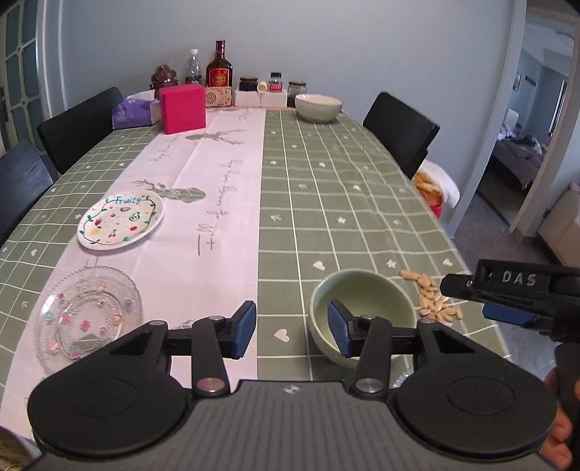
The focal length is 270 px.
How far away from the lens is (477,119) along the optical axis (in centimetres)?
100.3

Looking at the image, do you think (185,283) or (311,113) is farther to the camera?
(311,113)

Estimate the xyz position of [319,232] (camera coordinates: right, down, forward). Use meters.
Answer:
(0.040, -0.014, 0.378)

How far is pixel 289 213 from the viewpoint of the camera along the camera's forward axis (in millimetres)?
404

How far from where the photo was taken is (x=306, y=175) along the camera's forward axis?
500 millimetres

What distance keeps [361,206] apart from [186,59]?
877 mm

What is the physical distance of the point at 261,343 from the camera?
24.4 centimetres

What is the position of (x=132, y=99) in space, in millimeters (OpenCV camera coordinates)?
(-485, -436, 642)

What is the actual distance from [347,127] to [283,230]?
55.6 centimetres

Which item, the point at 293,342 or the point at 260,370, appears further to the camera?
the point at 293,342

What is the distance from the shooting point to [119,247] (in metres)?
0.312

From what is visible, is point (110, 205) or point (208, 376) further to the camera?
point (110, 205)

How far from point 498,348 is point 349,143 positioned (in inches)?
22.61

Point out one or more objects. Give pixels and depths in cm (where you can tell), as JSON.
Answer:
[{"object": "pink box", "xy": [182, 108], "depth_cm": 60.6}, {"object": "small light green bowl", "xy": [362, 304], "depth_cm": 26.5}, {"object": "larger green bowl", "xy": [377, 293], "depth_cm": 25.6}, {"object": "clear glass plate", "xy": [86, 315]}]

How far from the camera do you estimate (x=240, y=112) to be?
0.813 meters

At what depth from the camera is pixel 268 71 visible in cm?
86.2

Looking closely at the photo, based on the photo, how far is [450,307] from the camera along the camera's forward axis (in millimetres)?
292

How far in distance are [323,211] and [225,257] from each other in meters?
0.174
